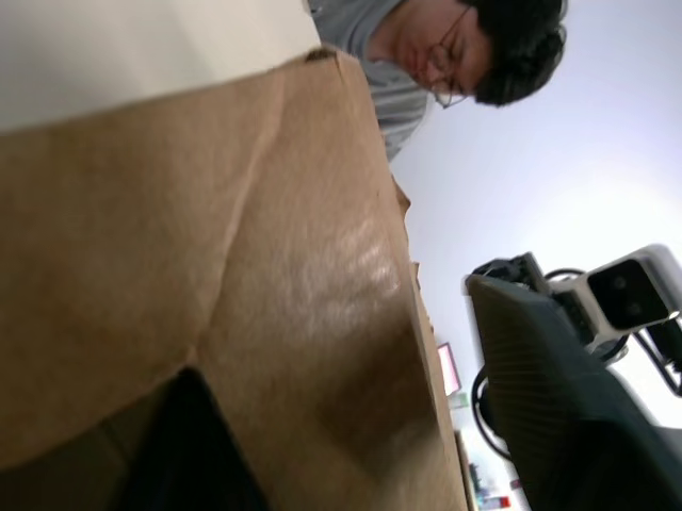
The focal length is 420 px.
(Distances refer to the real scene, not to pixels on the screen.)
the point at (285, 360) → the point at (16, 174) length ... 2 in
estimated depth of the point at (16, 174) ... 3 in
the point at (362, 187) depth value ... 3 in
